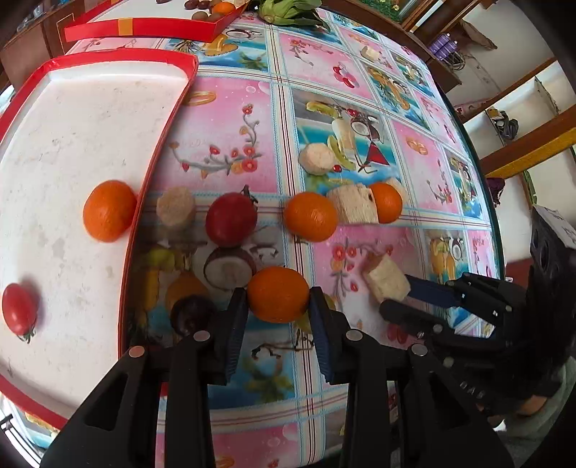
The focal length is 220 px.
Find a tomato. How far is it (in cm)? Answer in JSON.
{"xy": [233, 216], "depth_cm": 12.2}
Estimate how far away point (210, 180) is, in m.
0.15
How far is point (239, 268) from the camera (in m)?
0.14
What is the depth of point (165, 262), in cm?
12.7
